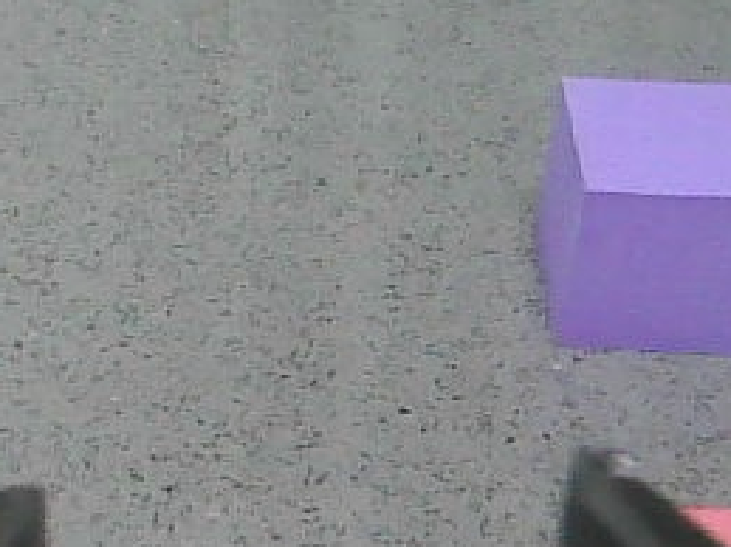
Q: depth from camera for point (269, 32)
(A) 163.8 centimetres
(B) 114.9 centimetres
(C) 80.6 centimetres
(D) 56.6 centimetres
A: D
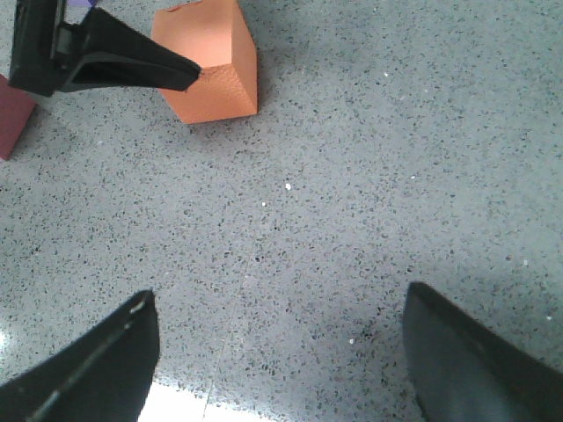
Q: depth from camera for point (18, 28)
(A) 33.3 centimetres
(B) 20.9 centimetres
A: B
